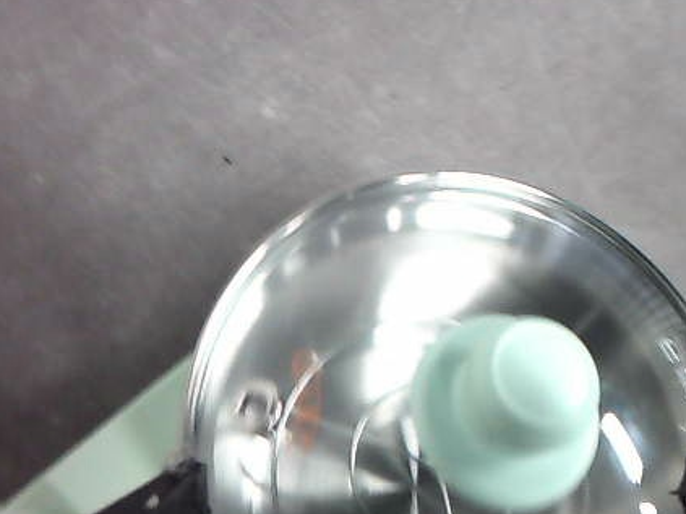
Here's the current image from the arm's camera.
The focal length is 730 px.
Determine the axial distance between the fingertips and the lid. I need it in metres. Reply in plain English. The axial distance from the jaws to the lid is 0.047 m.
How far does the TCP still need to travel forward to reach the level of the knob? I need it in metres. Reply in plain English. Along the gripper's pointing direction, the knob lies ahead of the fingertips by 0.039 m.
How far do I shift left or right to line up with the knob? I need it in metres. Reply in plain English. Measured sideways from the fingers, the position of the knob is 0.013 m right.
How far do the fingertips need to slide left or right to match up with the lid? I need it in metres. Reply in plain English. The lateral offset of the lid from the gripper fingertips is 0.004 m right.
